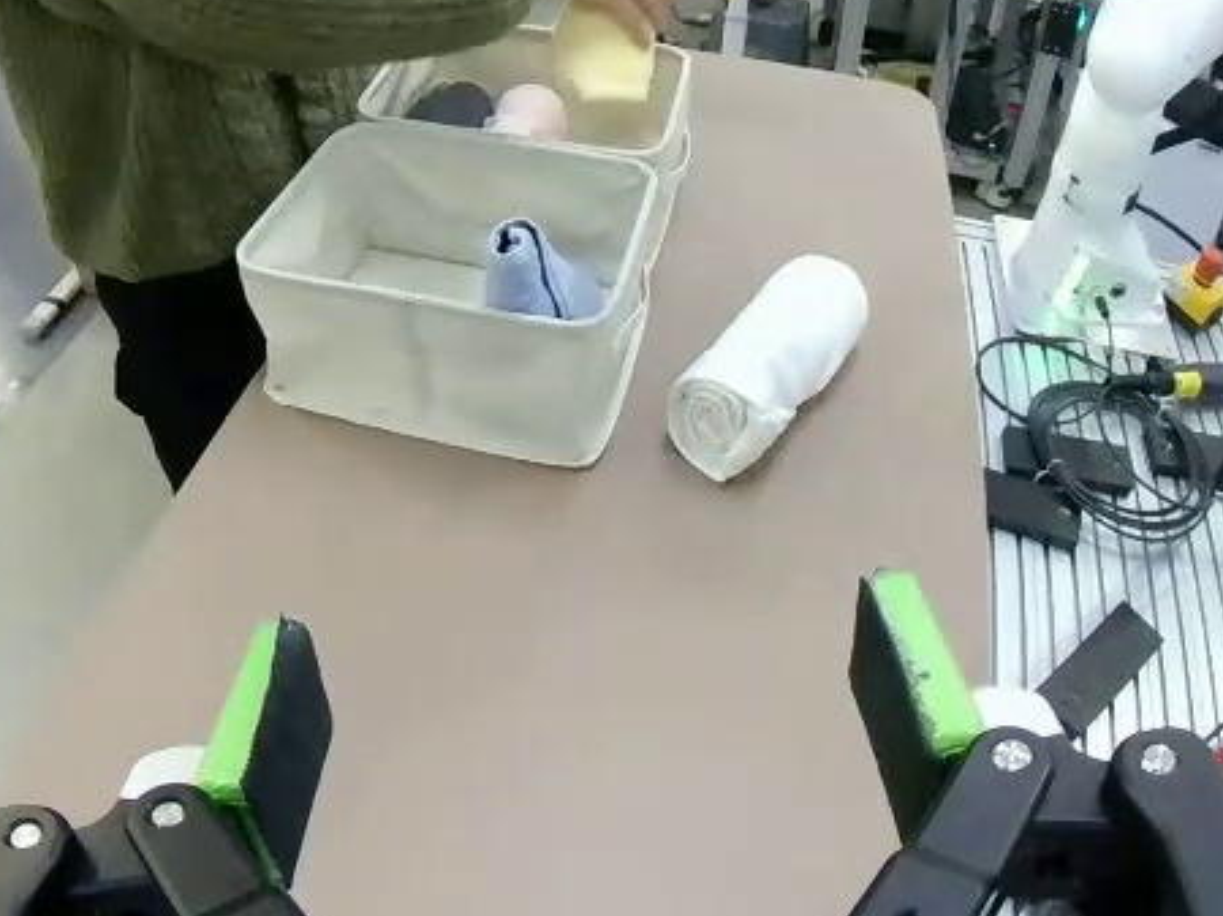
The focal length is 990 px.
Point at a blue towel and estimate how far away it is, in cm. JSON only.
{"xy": [531, 281], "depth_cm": 64.4}
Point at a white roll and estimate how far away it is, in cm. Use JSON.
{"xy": [792, 341], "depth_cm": 71.3}
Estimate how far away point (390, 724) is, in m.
0.573
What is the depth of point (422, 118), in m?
0.945
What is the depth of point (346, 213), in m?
0.864
